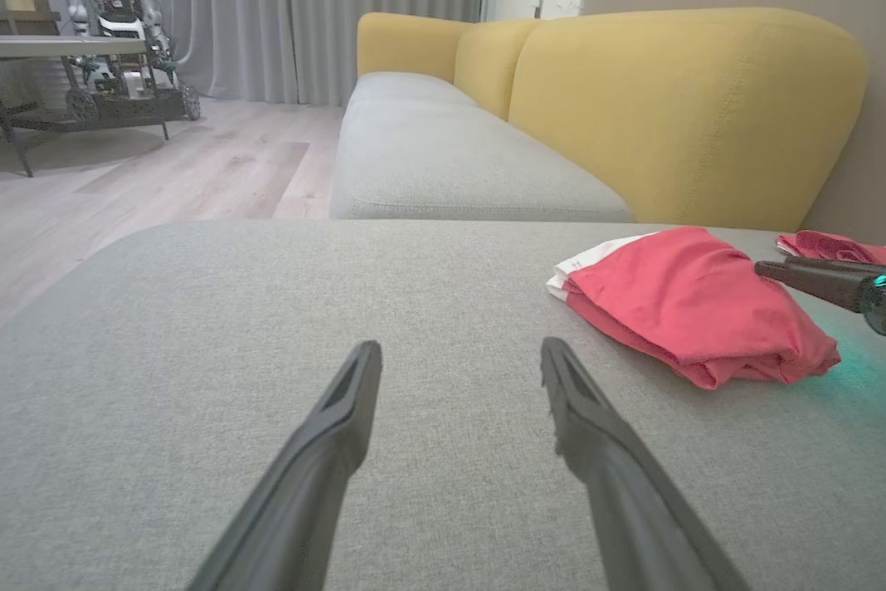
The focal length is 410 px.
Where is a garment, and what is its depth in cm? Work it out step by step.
Pixel: (663, 287)
Endpoints: (598, 246), (806, 375)
Size in the image = sqrt((806 - 598)**2 + (375 - 246)**2) = 245 px
True size ~ 17.5 cm
Depth = focal length * true size / size in the image = 410 * 17.5 / 245 = 29.3 cm
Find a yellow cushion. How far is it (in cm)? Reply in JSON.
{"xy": [494, 40], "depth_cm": 181.1}
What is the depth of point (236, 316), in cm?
30.1
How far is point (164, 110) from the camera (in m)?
2.372
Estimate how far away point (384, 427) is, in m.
0.233
